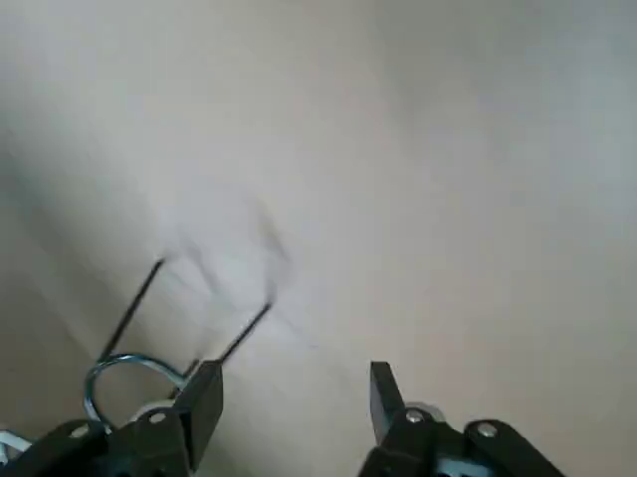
The depth at the point at (319, 281) is 35 cm.
A straight line from the point at (115, 207) to the point at (388, 109) would be 25 cm long.
The point at (225, 141) lies at roughly 32 cm from the camera.
